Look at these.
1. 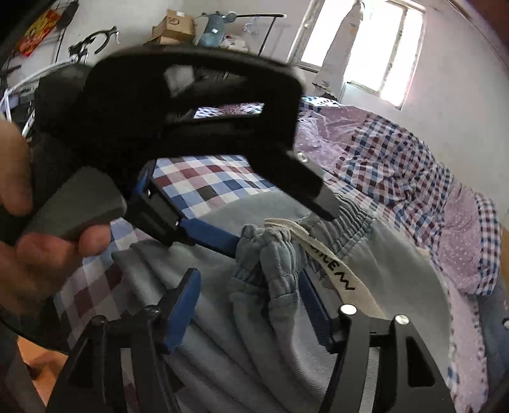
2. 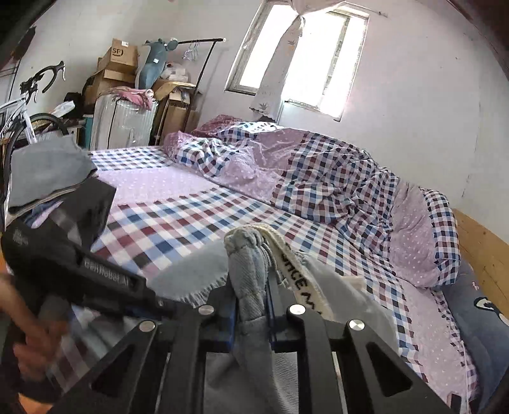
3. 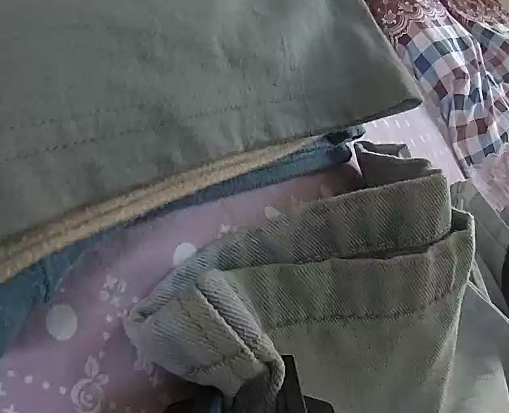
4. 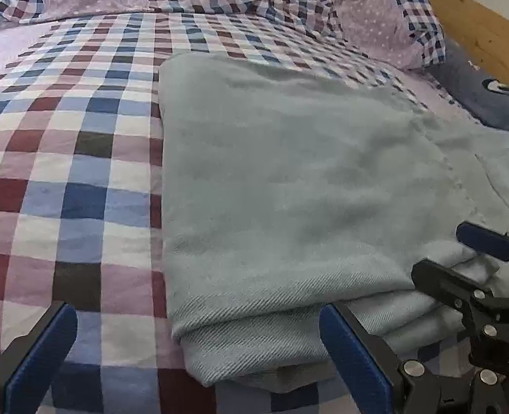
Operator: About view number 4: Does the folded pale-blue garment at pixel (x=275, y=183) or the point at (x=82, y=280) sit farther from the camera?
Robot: folded pale-blue garment at pixel (x=275, y=183)
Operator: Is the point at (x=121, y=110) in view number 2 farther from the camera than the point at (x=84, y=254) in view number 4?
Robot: Yes
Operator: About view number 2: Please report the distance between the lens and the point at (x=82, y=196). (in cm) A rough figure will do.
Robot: 11
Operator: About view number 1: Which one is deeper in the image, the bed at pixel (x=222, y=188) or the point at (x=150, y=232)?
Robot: bed at pixel (x=222, y=188)
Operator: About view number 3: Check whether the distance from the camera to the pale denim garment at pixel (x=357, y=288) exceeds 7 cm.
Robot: Yes
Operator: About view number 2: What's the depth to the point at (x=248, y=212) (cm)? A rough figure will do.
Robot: 58
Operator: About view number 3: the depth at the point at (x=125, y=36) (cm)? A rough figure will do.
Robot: 9
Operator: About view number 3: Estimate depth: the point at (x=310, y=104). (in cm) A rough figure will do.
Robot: 15
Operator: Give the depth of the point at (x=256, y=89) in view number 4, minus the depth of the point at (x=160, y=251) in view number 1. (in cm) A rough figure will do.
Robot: 11
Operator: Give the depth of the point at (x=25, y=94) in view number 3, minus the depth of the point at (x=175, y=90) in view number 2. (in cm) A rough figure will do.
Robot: -111
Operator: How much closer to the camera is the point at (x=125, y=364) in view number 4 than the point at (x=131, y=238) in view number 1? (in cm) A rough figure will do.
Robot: 6
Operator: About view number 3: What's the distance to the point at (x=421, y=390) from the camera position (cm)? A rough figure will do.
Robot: 14
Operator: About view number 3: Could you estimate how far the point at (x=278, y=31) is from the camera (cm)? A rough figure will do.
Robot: 14
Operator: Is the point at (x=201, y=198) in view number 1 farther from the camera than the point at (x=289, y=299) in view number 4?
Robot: Yes
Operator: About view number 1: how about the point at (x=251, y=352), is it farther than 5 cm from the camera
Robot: Yes
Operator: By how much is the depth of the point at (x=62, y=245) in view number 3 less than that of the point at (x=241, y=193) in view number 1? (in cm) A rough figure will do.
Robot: 21
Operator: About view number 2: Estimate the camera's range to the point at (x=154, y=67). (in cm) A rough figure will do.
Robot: 106
